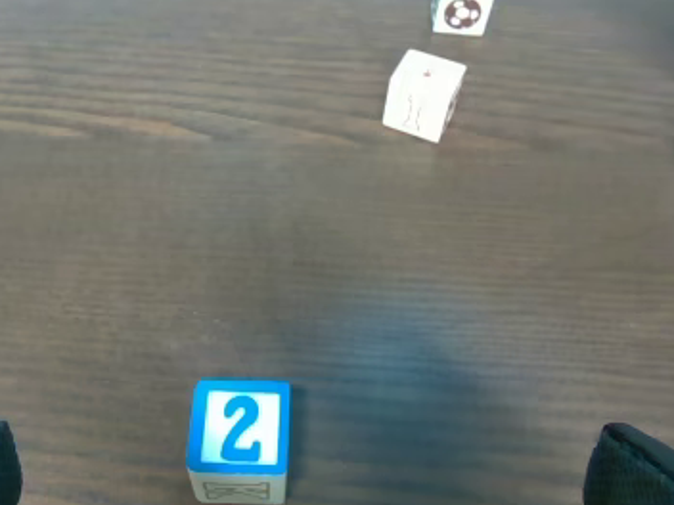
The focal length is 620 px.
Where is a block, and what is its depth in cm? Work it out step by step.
Position in the image: (240, 406)
Endpoints: (235, 502), (241, 381)
Span in the image = sqrt((241 - 235)^2 + (502 - 381)^2) = 121 px
Real span: about 3.7 cm
Distance from the camera = focal length * real span / span in the image = 620 * 3.7 / 121 = 19.0 cm
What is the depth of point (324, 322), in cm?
24.7
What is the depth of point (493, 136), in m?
0.318
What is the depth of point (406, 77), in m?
0.299
